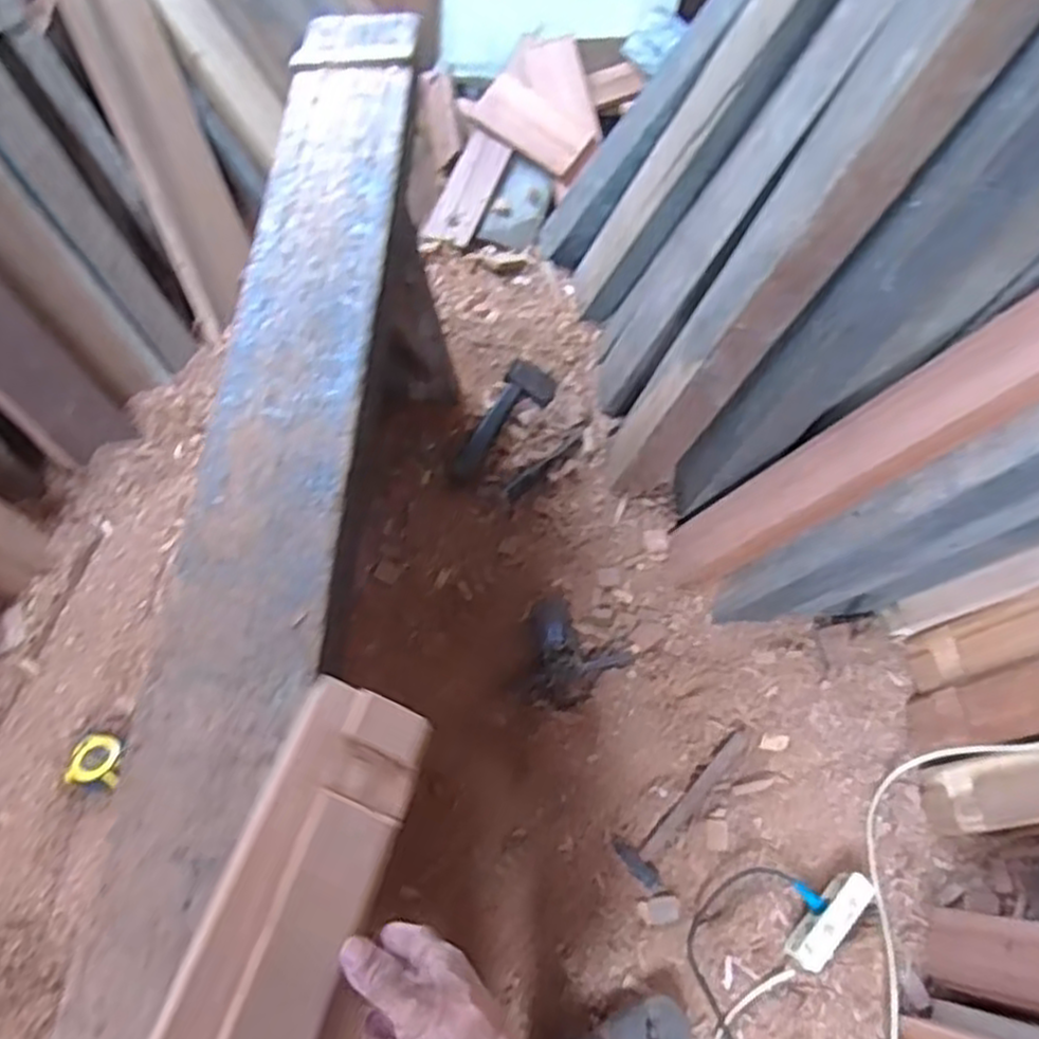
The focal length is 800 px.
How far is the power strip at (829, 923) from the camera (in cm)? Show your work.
Opposite edges: (864, 875), (796, 965)
Real size across the line of sight ≈ 16.9 cm
Size in pixels = √((864 - 796)² + (965 - 875)²) = 113 px
Depth = focal length × real size / size in pixels = 800 × 16.9 / 113 = 119.6 cm
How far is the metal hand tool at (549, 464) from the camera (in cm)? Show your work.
Opposite edges: (505, 494), (583, 432)
Real size across the line of sight ≈ 19.8 cm
Size in pixels = √((583 - 505)² + (494 - 432)²) = 100 px
Depth = focal length × real size / size in pixels = 800 × 19.8 / 100 = 158.4 cm
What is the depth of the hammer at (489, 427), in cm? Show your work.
Opposite edges: (536, 365), (465, 482)
Real size across the line of sight ≈ 27.5 cm
Size in pixels = √((536 - 465)² + (482 - 365)²) = 137 px
Depth = focal length × real size / size in pixels = 800 × 27.5 / 137 = 160.6 cm
